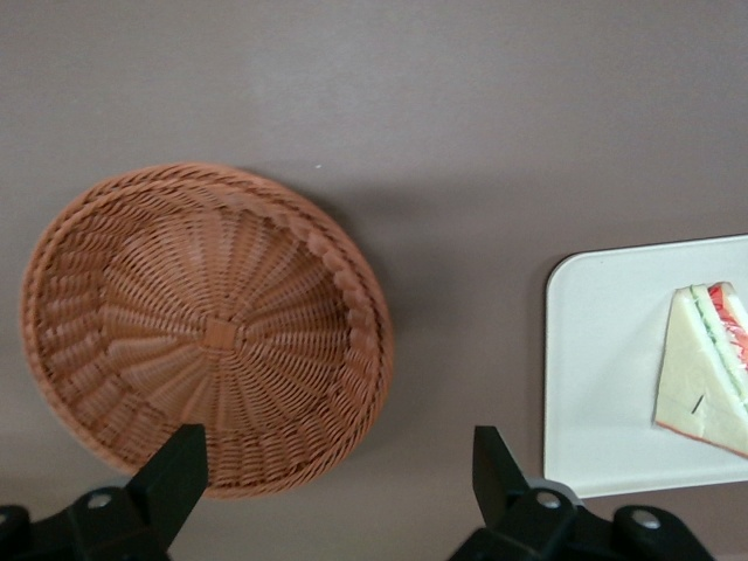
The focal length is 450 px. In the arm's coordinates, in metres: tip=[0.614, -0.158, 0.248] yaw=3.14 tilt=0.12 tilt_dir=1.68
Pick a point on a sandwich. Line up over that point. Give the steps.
Sandwich: pixel (701, 374)
Going straight down, the gripper lands at: (356, 284)
Offset right in the picture ≈ 0.293 m
Offset up in the picture ≈ -0.089 m
Picture right, in the arm's axes = (cos(yaw), sin(yaw)) = (cos(3.14), sin(3.14)) = (-1.000, 0.002)
Picture up, in the arm's axes = (-sin(yaw), cos(yaw)) = (-0.002, -1.000)
Move = offset right · picture right + offset up · picture up = 0.293 · (-1.000, 0.002) + (-0.089) · (-0.002, -1.000) = (-0.293, 0.090) m
Target = tip + move = (0.614, -0.158) + (-0.293, 0.090) = (0.321, -0.068) m
Length of the move = √((-0.293)² + 0.090²) = 0.307 m
Lined up to begin with (within 0.02 m)? 0.307 ≥ 0.02, so no
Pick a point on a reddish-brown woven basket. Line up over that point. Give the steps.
Reddish-brown woven basket: pixel (209, 334)
Going straight down, the gripper lands at: (356, 284)
Offset right in the picture ≈ -0.131 m
Offset up in the picture ≈ -0.055 m
Picture right, in the arm's axes = (cos(yaw), sin(yaw)) = (cos(3.14), sin(3.14)) = (-1.000, 0.002)
Picture up, in the arm's axes = (-sin(yaw), cos(yaw)) = (-0.002, -1.000)
Move = offset right · picture right + offset up · picture up = -0.131 · (-1.000, 0.002) + (-0.055) · (-0.002, -1.000) = (0.131, 0.055) m
Target = tip + move = (0.614, -0.158) + (0.131, 0.055) = (0.745, -0.103) m
Length of the move = √(0.131² + 0.055²) = 0.142 m
Lined up to begin with (within 0.02 m)? 0.142 ≥ 0.02, so no
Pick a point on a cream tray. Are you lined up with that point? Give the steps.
Cream tray: pixel (596, 351)
Going straight down, the gripper lands at: (356, 284)
Offset right in the picture ≈ 0.224 m
Offset up in the picture ≈ -0.087 m
Picture right, in the arm's axes = (cos(yaw), sin(yaw)) = (cos(3.14), sin(3.14)) = (-1.000, 0.002)
Picture up, in the arm's axes = (-sin(yaw), cos(yaw)) = (-0.002, -1.000)
Move = offset right · picture right + offset up · picture up = 0.224 · (-1.000, 0.002) + (-0.087) · (-0.002, -1.000) = (-0.224, 0.087) m
Target = tip + move = (0.614, -0.158) + (-0.224, 0.087) = (0.390, -0.071) m
Length of the move = √((-0.224)² + 0.087²) = 0.240 m
Lined up (within 0.02 m)? 0.240 ≥ 0.02, so no
